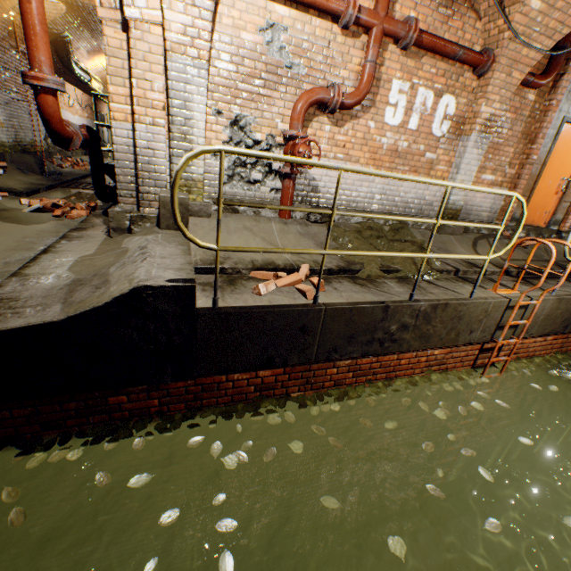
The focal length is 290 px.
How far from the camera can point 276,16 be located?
366 centimetres

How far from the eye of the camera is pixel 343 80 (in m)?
4.23

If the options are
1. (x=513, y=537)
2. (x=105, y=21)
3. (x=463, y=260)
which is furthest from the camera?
(x=513, y=537)

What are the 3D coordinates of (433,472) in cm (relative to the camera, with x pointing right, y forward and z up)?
(263, 509, -333)

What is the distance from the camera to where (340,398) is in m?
3.42

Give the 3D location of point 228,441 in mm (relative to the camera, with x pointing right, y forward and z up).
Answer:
(-659, 3322, -1812)

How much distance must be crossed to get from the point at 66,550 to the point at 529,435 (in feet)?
28.0

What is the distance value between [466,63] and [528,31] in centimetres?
86

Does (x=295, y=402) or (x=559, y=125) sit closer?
(x=295, y=402)

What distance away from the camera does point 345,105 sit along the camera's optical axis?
421 cm

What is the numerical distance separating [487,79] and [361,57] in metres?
2.30

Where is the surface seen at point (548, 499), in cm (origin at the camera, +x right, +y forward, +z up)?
(581, 631, -472)

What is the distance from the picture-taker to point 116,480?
3.01 m

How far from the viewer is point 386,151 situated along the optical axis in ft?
16.1

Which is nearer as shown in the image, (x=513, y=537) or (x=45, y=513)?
(x=45, y=513)

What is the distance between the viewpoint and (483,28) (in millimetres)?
4539

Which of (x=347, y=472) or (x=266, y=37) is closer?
(x=266, y=37)

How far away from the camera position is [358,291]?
3.40 m

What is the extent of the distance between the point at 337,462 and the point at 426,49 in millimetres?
6364

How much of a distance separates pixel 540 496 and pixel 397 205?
716 centimetres

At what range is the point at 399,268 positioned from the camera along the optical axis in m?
4.14

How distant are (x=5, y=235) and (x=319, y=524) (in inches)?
262

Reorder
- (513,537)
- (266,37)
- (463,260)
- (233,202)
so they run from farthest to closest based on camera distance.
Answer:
1. (513,537)
2. (463,260)
3. (266,37)
4. (233,202)
